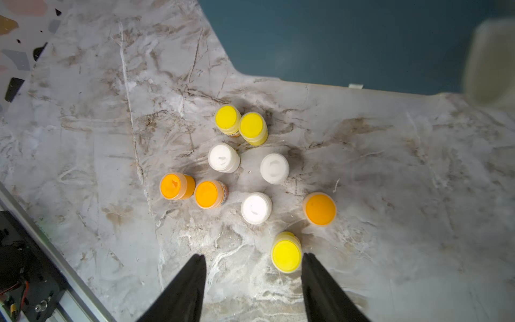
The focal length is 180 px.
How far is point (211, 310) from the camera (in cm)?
23.1
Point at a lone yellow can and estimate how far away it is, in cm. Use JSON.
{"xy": [286, 252], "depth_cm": 19.1}
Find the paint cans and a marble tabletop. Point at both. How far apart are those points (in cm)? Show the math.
Paint cans: pixel (256, 208), depth ≈ 20.5 cm
Marble tabletop: pixel (417, 166), depth ≈ 20.7 cm
Gap across the image ≈ 19.1 cm
Depth gap = 20.7 − 20.5 = 0.2 cm
Total distance = √(gap across the image² + depth gap²) = √(19.1² + 0.2²) = 19.1 cm
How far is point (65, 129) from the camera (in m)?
0.332
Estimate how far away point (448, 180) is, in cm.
19.9
